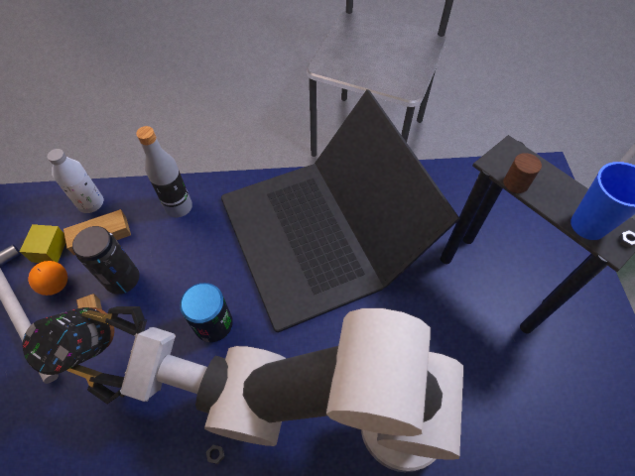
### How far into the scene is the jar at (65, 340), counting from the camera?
66.8cm

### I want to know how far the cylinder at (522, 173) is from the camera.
65.3cm

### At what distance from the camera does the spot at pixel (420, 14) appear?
262.4cm

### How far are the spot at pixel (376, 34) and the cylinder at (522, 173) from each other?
135.6cm

